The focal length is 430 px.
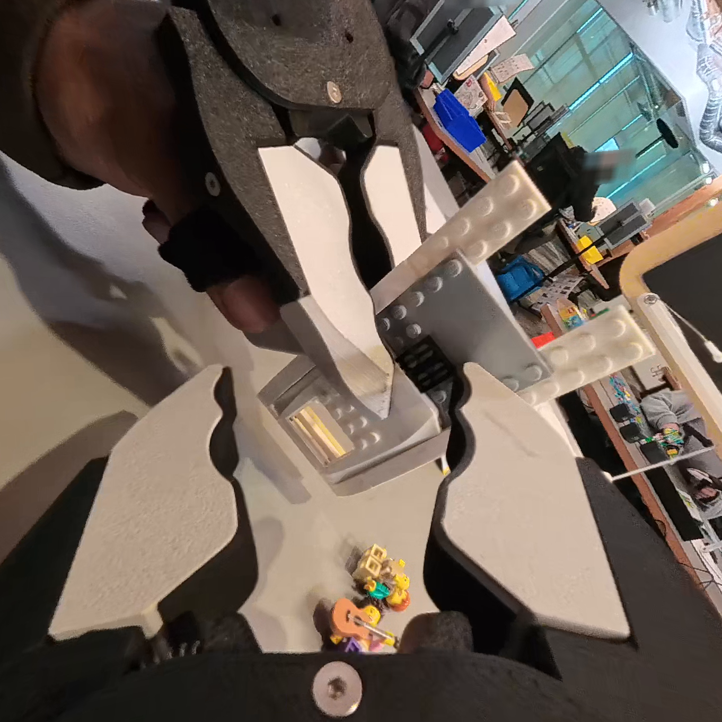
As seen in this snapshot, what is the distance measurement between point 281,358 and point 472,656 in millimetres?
225

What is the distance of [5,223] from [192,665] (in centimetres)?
21.3

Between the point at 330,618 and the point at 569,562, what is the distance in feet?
0.485

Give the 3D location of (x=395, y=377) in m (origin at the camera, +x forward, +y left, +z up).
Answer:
(0.154, -0.012, -0.007)

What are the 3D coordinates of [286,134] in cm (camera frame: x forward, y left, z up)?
(13.0, 2.2, 6.5)

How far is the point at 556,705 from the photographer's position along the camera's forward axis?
46mm

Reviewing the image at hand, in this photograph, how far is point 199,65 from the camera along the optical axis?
109 mm

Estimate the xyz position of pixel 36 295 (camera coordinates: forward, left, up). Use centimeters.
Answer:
(17.7, 13.7, 2.6)

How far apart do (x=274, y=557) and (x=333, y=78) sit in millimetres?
186

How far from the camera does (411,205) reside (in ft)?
0.543

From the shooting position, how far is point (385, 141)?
0.519ft

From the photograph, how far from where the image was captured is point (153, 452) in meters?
0.088

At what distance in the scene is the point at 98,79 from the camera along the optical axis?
0.138m

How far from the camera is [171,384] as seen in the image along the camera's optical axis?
0.199 m

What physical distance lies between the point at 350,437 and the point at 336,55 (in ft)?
0.421

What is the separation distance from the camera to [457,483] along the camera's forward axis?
0.082m

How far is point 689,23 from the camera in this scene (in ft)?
17.919
